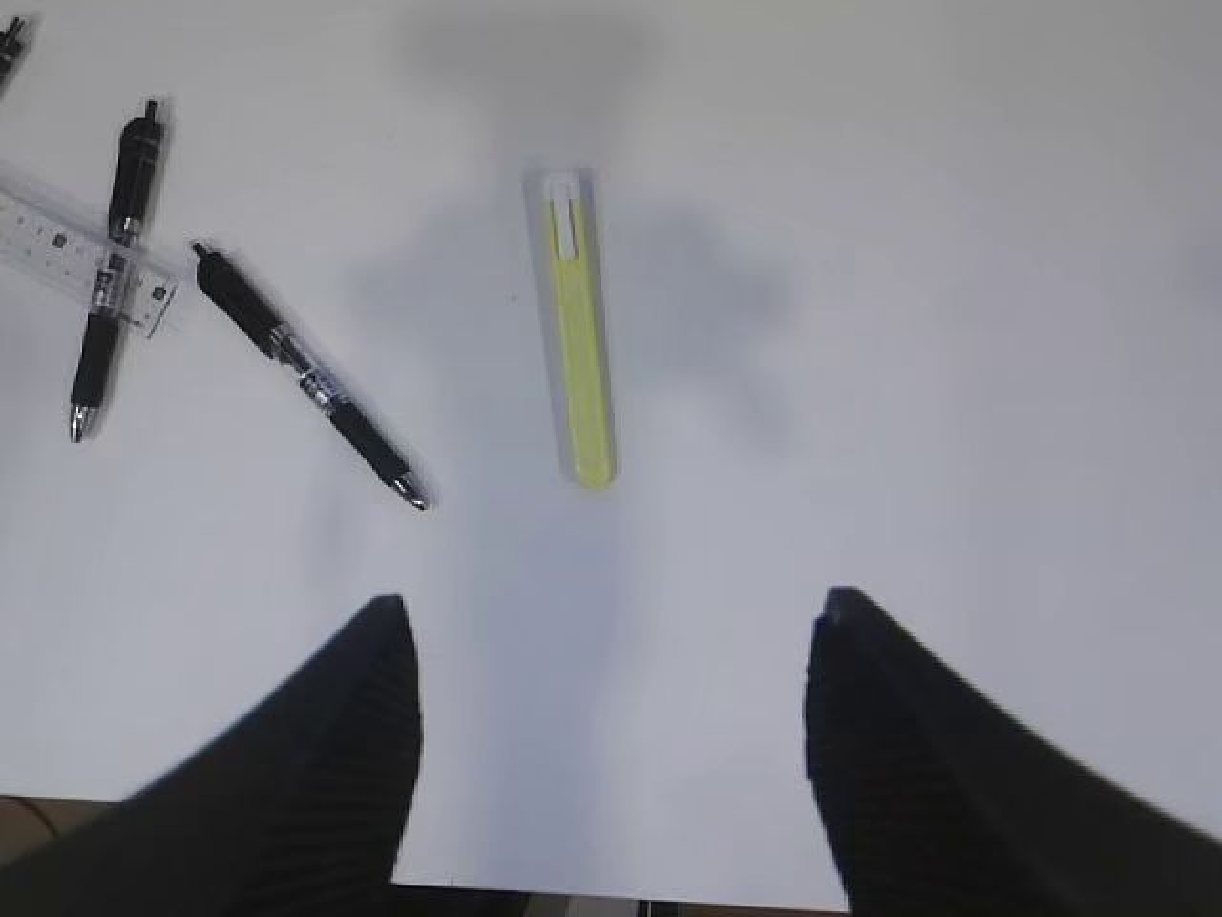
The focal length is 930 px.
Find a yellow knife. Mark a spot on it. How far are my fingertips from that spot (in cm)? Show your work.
Where the fingertips would meet: pixel (605, 618), depth ≈ 12.1 cm
Yellow knife: pixel (583, 325), depth ≈ 37.4 cm
Forward = object depth - fingertip depth = 37.4 - 12.1 = 25.3 cm
Right of the fingertips ≈ -1.1 cm
Down from the fingertips ≈ -6.4 cm
Distance = √(forward² + right² + down²) = √(25.3² + (-1.1)² + (-6.4)²) = 26.1 cm
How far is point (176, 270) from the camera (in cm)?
40.1
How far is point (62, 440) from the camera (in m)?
0.40
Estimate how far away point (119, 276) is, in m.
0.39
